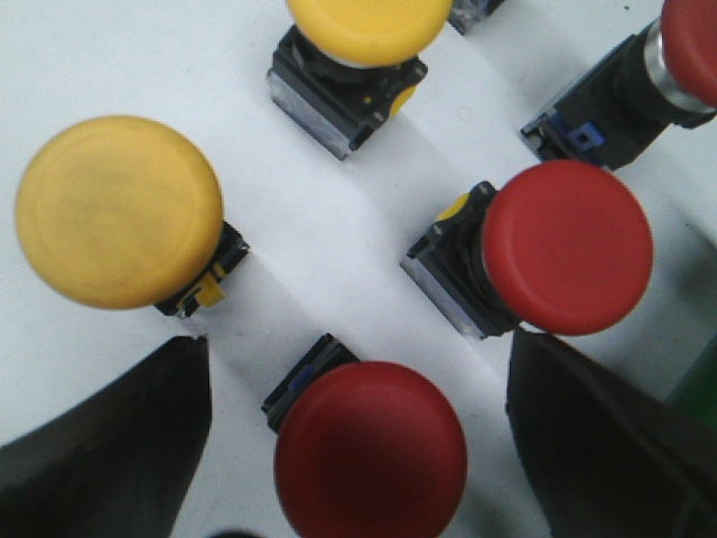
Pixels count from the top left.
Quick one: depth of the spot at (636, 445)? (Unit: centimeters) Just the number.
7.6
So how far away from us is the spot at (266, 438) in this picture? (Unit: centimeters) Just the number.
17.6
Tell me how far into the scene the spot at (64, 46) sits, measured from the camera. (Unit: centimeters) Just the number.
18.1
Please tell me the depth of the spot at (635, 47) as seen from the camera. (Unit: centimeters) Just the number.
15.1
